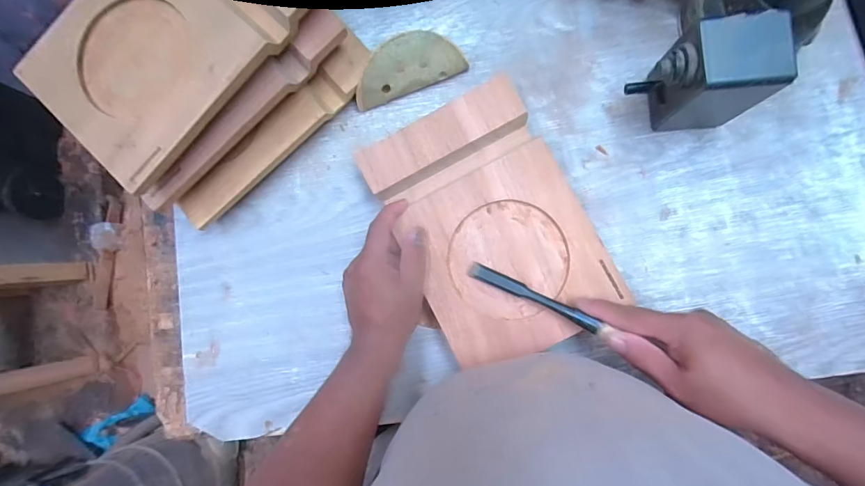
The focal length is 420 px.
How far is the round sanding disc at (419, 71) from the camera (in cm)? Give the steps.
Edge pixels: (355, 96), (463, 54)
True span ≈ 11.8 cm
Apparent span = √((463 - 355)² + (96 - 54)²) = 116 px
Distance = focal length · true span / apparent span = 420 · 11.8 / 116 = 42.7 cm
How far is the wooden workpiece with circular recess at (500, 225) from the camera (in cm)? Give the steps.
Edge pixels: (424, 117), (550, 346)
True span ≈ 25.8 cm
Apparent span = √((550 - 424)² + (346 - 117)²) = 261 px
Distance = focal length · true span / apparent span = 420 · 25.8 / 261 = 41.5 cm
